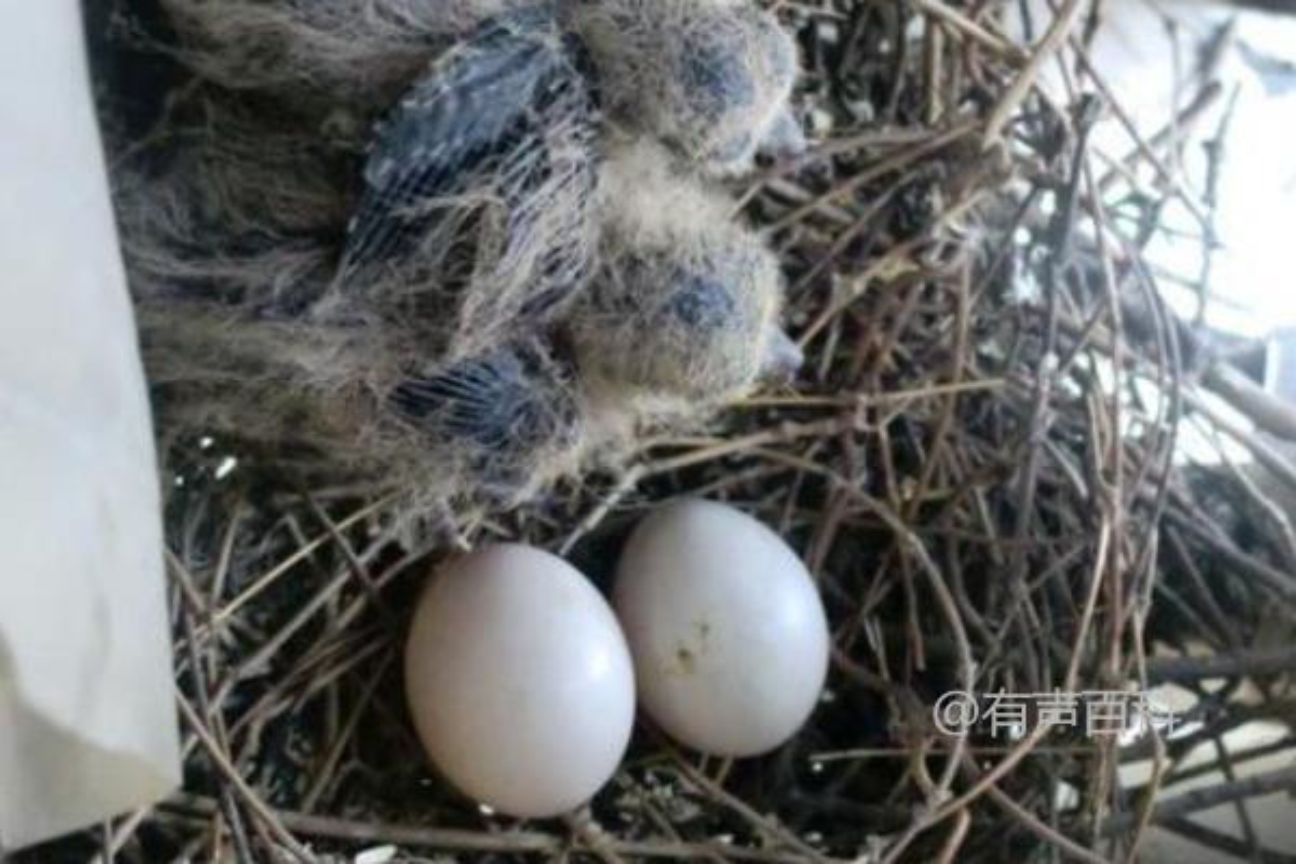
what is distance of the white egg at pixel [519, 681] to the camera
Tell me briefly. Answer: Depth: 26.5 centimetres.
how far away is point [154, 111] from the camera in this shot
Tell me briefly. Answer: Around 24.4 centimetres.
farther from camera: point [945, 422] or point [633, 238]? Tell me briefly. Answer: The more distant is point [945, 422].
Please give distance of the white egg at pixel [519, 681] from point [633, 238]. Tell me briefly. Answer: ~4.9 centimetres
